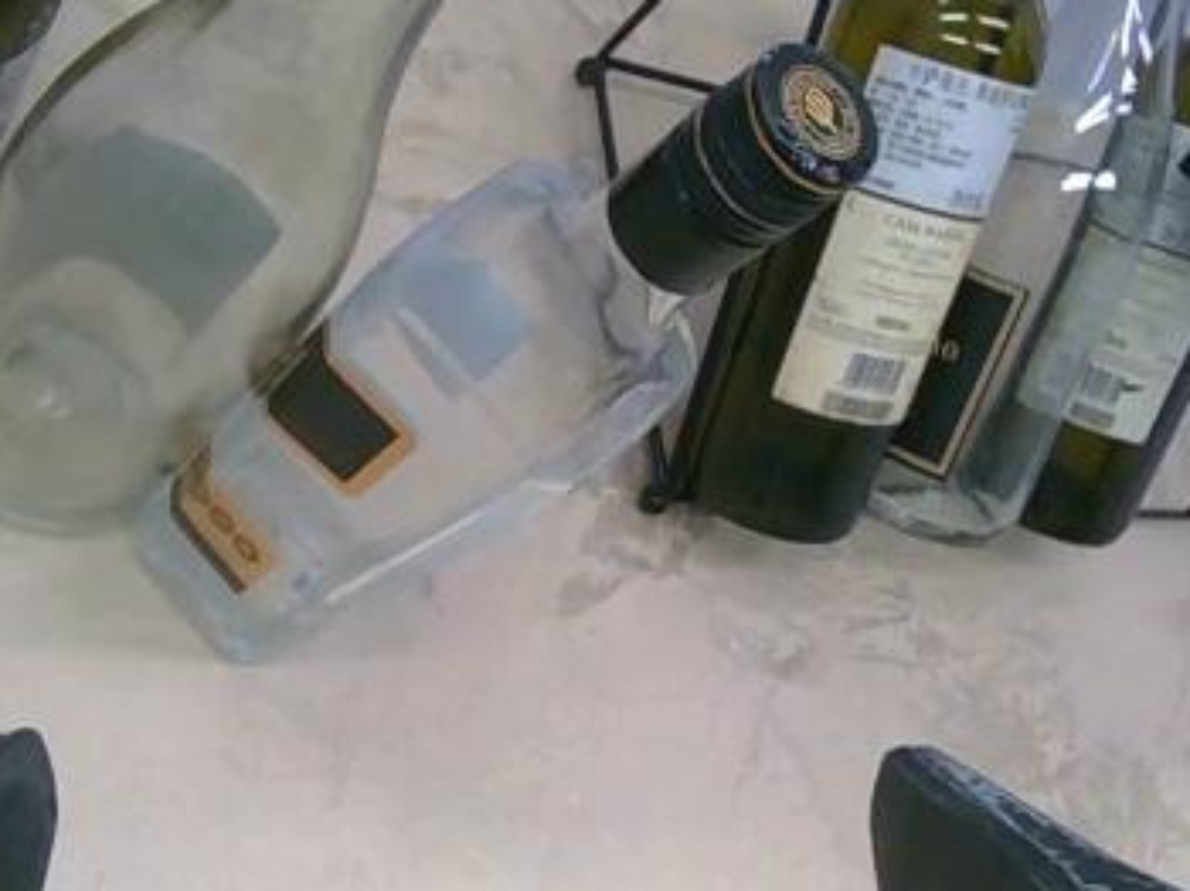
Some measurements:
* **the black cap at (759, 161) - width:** 3 cm.
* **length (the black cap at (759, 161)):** 5 cm.
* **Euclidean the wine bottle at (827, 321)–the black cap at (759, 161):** 26 cm.
